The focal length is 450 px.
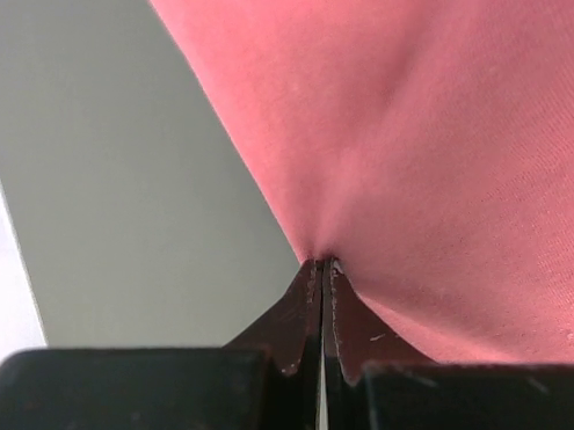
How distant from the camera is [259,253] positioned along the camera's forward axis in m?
0.168

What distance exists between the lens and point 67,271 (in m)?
0.276

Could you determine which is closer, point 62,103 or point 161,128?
point 161,128

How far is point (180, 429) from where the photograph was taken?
0.104 feet

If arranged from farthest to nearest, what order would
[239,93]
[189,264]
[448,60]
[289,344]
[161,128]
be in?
[189,264] → [161,128] → [239,93] → [448,60] → [289,344]

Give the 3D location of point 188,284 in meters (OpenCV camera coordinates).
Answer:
(-0.043, 0.031, 0.203)

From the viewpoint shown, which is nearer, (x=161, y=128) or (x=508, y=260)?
(x=508, y=260)

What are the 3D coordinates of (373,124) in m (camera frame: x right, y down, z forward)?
(0.026, -0.027, 0.134)

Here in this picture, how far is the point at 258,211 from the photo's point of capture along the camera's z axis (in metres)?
0.160

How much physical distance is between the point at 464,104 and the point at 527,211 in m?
0.036

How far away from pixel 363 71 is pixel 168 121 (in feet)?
0.246

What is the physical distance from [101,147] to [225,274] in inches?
3.02

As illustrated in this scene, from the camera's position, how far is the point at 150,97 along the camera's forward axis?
0.546ft

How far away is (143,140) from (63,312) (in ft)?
0.604

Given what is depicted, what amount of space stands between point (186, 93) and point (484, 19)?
0.095 metres

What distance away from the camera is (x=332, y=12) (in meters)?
0.124

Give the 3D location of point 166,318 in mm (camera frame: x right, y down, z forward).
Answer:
(-59, 51, 228)

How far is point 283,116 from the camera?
0.471 feet

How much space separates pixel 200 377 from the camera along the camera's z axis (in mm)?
34

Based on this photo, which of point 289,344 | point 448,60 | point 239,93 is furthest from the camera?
point 239,93

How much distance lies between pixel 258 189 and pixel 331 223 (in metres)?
0.028

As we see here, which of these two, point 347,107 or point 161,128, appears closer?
point 347,107

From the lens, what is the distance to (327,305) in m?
0.104
